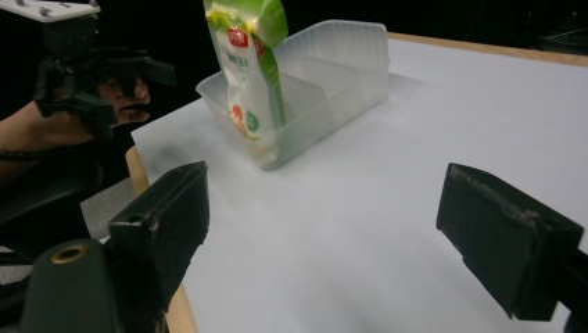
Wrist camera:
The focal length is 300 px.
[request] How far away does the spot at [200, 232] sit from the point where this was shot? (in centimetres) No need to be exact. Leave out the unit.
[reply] 9
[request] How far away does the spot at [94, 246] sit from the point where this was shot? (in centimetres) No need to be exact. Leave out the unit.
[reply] 6
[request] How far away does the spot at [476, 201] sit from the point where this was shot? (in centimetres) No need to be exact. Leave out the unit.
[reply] 8
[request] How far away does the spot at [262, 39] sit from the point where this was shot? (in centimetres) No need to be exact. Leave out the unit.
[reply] 30
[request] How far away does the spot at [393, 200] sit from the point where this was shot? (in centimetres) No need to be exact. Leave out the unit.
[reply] 28
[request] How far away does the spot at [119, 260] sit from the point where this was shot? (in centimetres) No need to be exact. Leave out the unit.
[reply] 6
